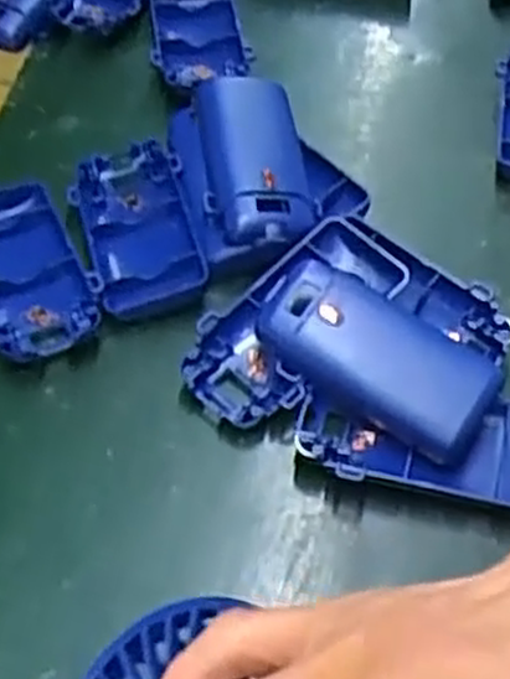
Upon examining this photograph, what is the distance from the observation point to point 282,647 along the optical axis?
0.226m

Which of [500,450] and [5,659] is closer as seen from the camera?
[5,659]

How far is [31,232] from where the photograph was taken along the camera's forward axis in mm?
431

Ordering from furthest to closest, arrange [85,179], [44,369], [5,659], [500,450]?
1. [85,179]
2. [44,369]
3. [500,450]
4. [5,659]

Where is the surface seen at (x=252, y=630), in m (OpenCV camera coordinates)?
(0.000, 0.068, 0.229)

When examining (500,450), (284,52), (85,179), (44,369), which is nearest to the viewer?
(500,450)

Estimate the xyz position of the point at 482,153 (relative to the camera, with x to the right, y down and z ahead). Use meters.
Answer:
(0.115, -0.095, 0.481)

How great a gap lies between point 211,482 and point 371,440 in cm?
6.2

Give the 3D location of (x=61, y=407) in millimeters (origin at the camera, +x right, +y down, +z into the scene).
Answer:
(-75, 26, 384)

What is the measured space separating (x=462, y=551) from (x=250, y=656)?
141mm

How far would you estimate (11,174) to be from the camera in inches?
18.54

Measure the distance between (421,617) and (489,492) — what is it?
14.7 centimetres

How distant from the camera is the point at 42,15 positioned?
0.527 m

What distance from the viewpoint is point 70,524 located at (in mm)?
349

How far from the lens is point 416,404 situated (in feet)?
1.168

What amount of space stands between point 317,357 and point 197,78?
205 mm

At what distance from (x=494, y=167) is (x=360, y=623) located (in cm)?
29.9

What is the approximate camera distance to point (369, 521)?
14.16 inches

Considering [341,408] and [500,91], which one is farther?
[500,91]

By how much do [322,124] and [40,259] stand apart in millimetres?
157

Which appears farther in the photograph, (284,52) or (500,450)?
(284,52)

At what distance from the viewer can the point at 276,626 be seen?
0.228 meters

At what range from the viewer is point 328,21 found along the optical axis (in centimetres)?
55.8
